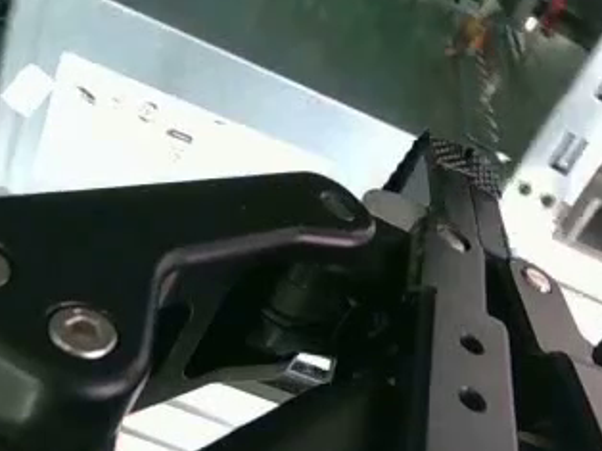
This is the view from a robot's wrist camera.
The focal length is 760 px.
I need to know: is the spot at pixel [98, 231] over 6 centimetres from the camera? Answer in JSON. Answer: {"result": true}
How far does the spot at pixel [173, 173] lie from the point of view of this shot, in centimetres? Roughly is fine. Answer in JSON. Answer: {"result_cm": 23}
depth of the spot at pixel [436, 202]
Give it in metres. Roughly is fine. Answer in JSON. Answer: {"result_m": 0.14}
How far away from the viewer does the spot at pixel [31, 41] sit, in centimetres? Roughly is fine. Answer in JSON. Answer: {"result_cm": 21}
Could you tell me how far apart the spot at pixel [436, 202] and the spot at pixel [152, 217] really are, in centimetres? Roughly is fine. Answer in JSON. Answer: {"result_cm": 6}
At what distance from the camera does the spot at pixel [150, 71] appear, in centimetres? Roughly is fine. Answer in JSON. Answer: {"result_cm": 21}
